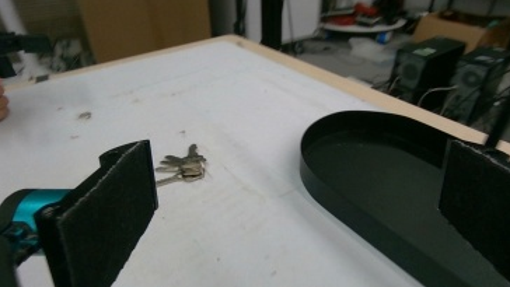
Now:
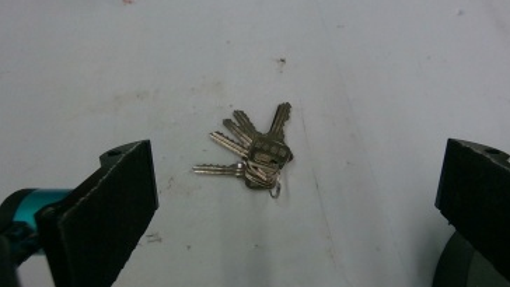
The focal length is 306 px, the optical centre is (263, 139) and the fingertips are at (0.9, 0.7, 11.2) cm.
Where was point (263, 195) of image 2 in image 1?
[197, 181]
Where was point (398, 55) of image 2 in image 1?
[243, 112]
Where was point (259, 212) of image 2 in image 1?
[198, 187]
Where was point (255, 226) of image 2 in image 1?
[198, 194]
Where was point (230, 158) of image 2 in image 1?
[171, 174]
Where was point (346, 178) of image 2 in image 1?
[239, 160]
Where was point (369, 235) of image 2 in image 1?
[261, 175]
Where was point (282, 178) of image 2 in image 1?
[204, 171]
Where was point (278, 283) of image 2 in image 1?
[223, 210]
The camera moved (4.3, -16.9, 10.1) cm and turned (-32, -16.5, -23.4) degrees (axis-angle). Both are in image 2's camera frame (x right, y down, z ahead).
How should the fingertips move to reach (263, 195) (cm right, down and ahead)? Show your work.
Match in image 1: (197, 181)
Lens distortion: small
With the camera's turn undone = (197, 181) rotated by (32, 16.5, 23.4) degrees = (310, -8)
Shift in y = -8 - 195 = -203 px
Pixels from centre = -8 - 139 = -147 px
Depth = (focal length × move down - pixels from centre × move ahead) / shift = (306 × (-16.9) - (-147) × 10.1) / (-203) = (-5171.4 - (-1484.7)) / (-203) = -3686.7 / (-203) = 18.2 cm
Right of the camera = (x - centre x) × depth / focal length = (263 - 263) × 18.2 / 306 = 0.0 cm
Down from the camera = (y - centre y) × depth / focal length = (195 - 139) × 18.2 / 306 = 3.3 cm
Offset = (right, down, depth) - fingertips = (0.0, 3.3, 18.2) - (0.9, 0.7, 11.2) = (-0.9, 2.6, 7.0) cm
Is that point where the fingertips would close? no
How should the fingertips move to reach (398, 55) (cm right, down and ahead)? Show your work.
Match in image 1: (243, 112)
Lens distortion: small
With the camera's turn undone = (243, 112) rotated by (32, 16.5, 23.4) degrees = (397, -79)
Shift in y = -79 - 55 = -134 px
Pixels from centre = -79 - 139 = -218 px
Depth = (focal length × move down - pixels from centre × move ahead) / shift = (306 × (-16.9) - (-218) × 10.1) / (-134) = (-5171.4 - (-2201.8)) / (-134) = -2969.6 / (-134) = 22.2 cm
Right of the camera = (x - centre x) × depth / focal length = (398 - 263) × 22.2 / 306 = 9.8 cm
Down from the camera = (y - centre y) × depth / focal length = (55 - 139) × 22.2 / 306 = -6.1 cm
Offset = (right, down, depth) - fingertips = (9.8, -6.1, 22.2) - (0.9, 0.7, 11.2) = (8.9, -6.8, 11.0) cm
Is that point where the fingertips would close? no
